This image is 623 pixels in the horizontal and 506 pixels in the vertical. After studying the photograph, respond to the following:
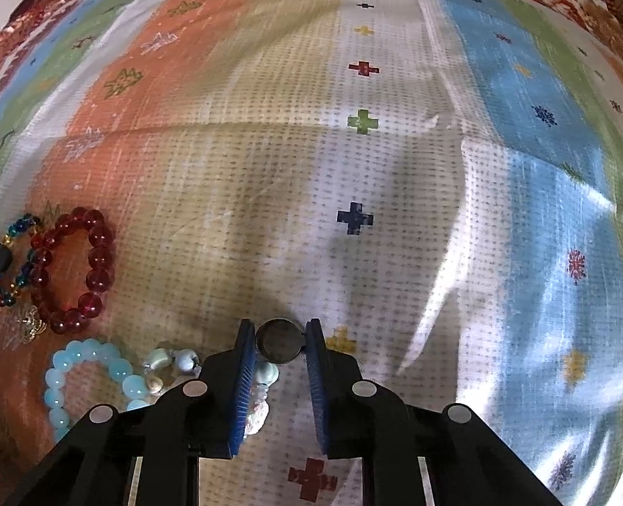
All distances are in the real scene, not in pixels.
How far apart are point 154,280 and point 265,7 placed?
267mm

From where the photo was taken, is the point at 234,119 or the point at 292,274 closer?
the point at 292,274

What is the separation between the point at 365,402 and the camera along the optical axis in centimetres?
7.4

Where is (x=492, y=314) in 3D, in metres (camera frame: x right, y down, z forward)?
(0.086, 0.028, 0.127)

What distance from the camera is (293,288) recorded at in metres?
0.133

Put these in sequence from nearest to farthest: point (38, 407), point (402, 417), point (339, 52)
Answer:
point (402, 417), point (38, 407), point (339, 52)

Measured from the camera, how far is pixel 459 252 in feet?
0.440

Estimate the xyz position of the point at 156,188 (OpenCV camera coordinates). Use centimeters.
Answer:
(-8.5, -3.7, 15.5)

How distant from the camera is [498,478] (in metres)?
0.047

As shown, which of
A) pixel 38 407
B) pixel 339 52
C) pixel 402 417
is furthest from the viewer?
pixel 339 52

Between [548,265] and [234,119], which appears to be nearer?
[548,265]

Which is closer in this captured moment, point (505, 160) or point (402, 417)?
point (402, 417)

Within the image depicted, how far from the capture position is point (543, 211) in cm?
13.9

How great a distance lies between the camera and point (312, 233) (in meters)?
0.141

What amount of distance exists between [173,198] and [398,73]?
164mm

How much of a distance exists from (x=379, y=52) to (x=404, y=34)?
0.044 metres

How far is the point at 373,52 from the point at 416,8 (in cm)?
11.7

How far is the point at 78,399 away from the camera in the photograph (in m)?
0.113

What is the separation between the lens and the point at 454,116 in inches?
6.28

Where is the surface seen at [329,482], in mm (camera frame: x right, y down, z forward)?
(10, 92, 100)

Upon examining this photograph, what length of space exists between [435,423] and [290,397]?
0.209 ft

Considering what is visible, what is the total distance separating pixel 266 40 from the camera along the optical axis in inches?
7.89

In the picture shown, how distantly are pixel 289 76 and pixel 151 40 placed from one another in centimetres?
17.1
